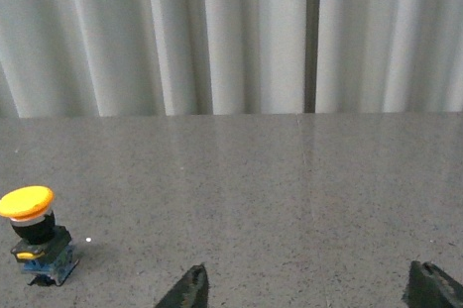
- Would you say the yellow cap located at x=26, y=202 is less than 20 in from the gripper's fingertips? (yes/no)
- yes
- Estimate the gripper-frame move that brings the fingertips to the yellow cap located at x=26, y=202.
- left by 7.3 in, down by 3.4 in and forward by 6.7 in
